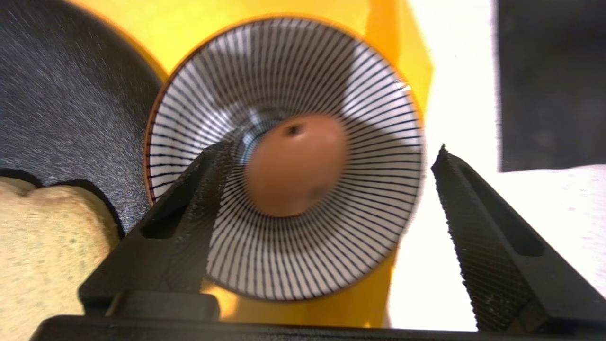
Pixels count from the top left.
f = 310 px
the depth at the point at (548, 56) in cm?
20.8 cm.

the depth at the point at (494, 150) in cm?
19.9 cm.

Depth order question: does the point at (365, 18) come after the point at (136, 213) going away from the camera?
Yes.

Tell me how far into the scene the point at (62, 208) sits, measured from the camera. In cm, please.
12.6 cm.

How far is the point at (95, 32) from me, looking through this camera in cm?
12.7 cm.

